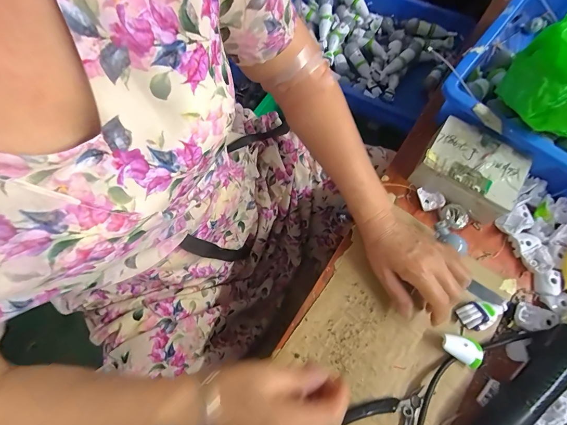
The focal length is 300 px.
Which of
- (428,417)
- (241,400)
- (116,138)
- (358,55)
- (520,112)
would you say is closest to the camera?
(116,138)

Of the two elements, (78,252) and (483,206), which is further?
(483,206)

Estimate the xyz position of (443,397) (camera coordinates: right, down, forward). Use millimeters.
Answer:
(178, 206, 333)

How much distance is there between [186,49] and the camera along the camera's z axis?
0.19 meters

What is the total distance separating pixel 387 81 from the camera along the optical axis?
2.488 ft

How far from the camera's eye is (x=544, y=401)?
288 millimetres

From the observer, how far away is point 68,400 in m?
0.25

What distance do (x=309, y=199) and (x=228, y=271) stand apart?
19.0cm

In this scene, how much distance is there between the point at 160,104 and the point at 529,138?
425 millimetres

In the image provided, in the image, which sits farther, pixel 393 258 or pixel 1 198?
pixel 393 258

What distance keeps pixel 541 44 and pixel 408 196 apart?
27.6cm

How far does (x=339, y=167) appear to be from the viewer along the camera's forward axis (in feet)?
1.20

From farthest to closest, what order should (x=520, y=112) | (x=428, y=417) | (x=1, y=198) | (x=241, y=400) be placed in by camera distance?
1. (x=520, y=112)
2. (x=428, y=417)
3. (x=241, y=400)
4. (x=1, y=198)

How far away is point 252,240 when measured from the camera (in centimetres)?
56.2

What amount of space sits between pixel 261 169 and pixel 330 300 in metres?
0.23

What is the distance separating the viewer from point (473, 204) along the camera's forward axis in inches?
15.45

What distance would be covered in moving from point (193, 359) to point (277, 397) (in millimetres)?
225

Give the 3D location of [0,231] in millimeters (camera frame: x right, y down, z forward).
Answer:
(-152, 10, 163)

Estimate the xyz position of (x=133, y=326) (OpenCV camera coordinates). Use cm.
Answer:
(-20.2, 15.5, 40.7)

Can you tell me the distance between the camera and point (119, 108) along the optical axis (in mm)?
184

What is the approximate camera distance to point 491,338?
35.8 cm

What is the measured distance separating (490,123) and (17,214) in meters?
0.48
